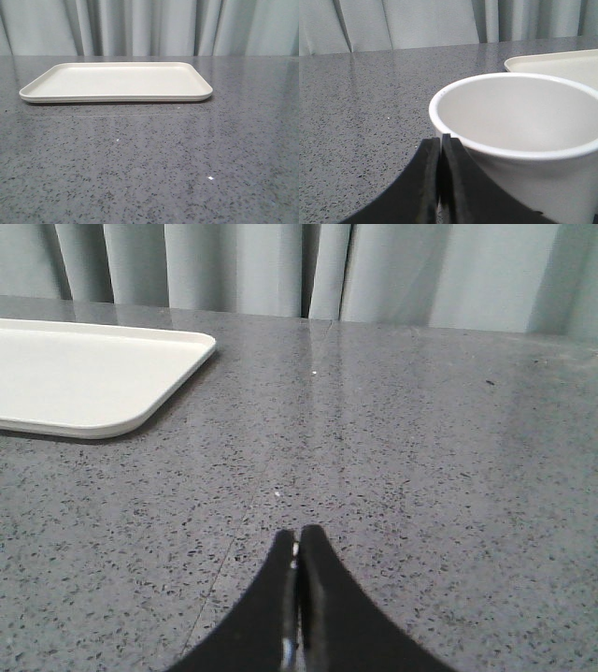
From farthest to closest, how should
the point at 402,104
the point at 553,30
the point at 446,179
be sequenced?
the point at 553,30
the point at 402,104
the point at 446,179

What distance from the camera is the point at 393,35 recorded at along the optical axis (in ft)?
1.929

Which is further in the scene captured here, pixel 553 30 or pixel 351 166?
pixel 553 30

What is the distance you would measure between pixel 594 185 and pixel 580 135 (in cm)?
3.4

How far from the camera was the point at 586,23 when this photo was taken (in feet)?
2.071

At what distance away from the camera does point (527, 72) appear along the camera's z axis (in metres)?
0.427

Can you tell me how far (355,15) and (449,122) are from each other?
47.4cm

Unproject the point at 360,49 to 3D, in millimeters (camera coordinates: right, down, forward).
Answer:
(-188, -134, 596)

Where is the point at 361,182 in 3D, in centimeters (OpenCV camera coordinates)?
(-7.0, 5.7, 23.4)

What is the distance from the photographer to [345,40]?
0.589m

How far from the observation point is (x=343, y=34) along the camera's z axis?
23.16 inches

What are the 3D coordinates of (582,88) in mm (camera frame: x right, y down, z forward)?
(74, -13, 161)

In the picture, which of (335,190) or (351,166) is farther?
(351,166)

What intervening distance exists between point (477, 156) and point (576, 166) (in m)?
0.039

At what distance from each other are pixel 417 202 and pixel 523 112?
0.132 m

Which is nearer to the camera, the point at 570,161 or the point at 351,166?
the point at 570,161

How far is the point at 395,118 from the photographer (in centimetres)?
32.6

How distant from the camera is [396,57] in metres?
0.546

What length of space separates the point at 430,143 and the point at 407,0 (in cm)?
50.6

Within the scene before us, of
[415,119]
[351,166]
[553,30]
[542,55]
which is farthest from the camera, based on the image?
[553,30]

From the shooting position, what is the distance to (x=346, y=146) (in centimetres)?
28.1

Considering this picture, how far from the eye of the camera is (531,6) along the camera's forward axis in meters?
0.592

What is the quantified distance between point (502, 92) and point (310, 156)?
0.193m
